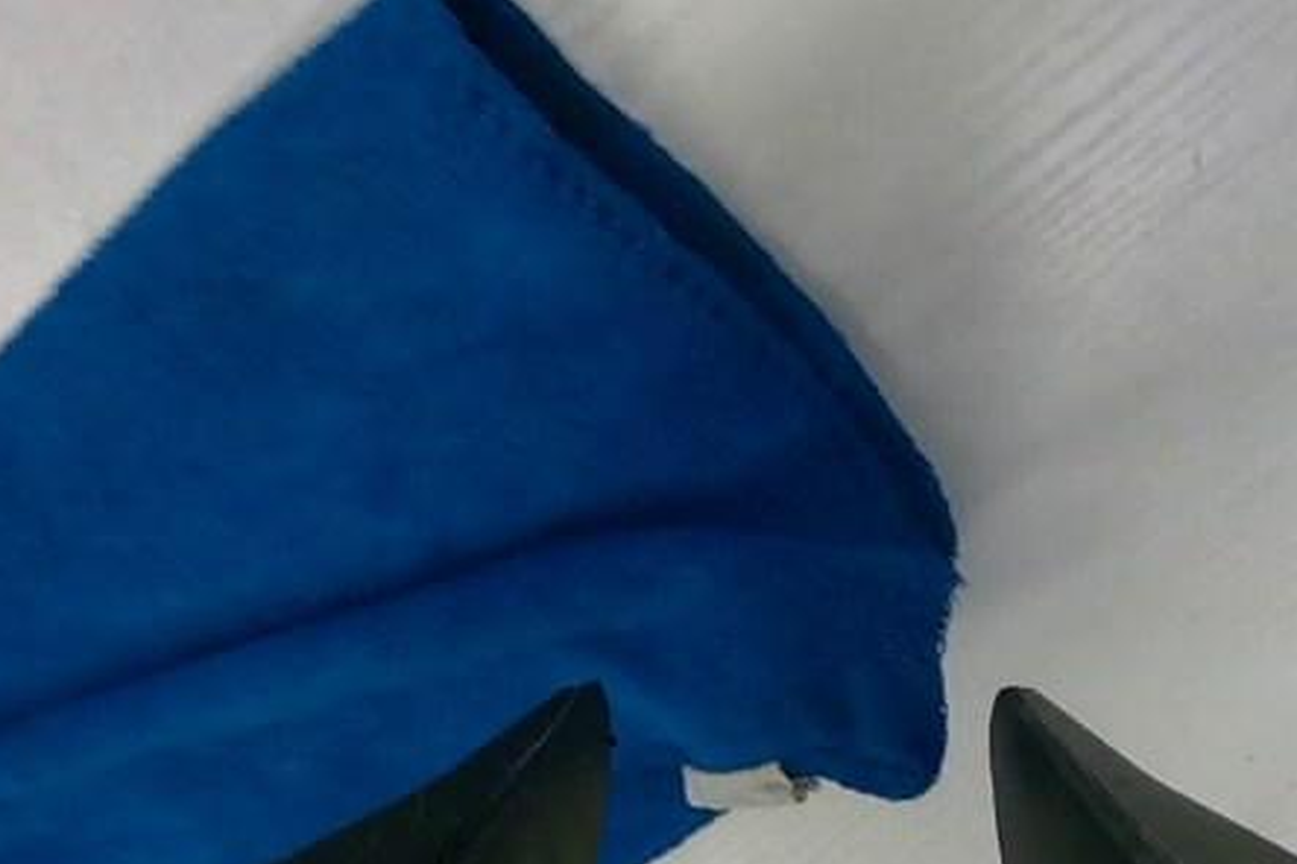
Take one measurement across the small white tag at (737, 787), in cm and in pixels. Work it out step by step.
Actual size ≈ 2.2 cm
Edge pixels: (687, 790), (812, 785)
Size in pixels = √((812 − 687)² + (790 − 785)²) = 125 px
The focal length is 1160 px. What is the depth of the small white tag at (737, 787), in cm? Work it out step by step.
Depth = focal length × actual size / size in pixels = 1160 × 2.2 / 125 = 20.4 cm
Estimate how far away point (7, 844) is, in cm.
20.9
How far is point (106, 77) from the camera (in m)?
0.151
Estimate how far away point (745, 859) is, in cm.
21.6
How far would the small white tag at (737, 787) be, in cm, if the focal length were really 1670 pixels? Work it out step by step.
Depth = focal length × actual size / size in pixels = 1670 × 2.2 / 125 = 29.4 cm
